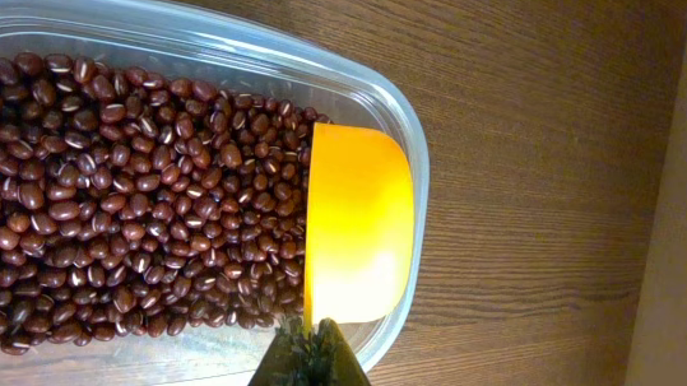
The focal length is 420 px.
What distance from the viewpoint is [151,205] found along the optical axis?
0.446 feet

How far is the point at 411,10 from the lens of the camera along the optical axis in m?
0.239

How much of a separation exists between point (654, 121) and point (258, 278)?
41.4 cm

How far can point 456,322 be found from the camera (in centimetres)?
29.1

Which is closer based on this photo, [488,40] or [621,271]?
[488,40]

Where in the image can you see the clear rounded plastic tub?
(63,9)

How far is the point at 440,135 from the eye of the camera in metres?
0.262

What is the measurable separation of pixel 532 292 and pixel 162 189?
29.6 centimetres

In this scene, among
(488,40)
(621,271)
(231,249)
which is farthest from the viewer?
(621,271)

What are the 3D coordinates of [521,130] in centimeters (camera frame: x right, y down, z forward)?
(12.7, -4.5, 30.4)

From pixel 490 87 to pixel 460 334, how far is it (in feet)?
0.558

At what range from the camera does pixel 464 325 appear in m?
0.295

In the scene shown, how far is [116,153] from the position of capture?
12.6cm

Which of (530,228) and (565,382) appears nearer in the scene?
(530,228)

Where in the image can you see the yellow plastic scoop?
(356, 224)

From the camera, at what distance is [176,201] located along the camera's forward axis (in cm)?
14.1

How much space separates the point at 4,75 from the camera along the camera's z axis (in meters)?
0.106

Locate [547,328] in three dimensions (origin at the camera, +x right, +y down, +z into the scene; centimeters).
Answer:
(16.6, 11.0, 35.0)

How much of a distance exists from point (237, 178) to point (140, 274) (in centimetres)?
4.8
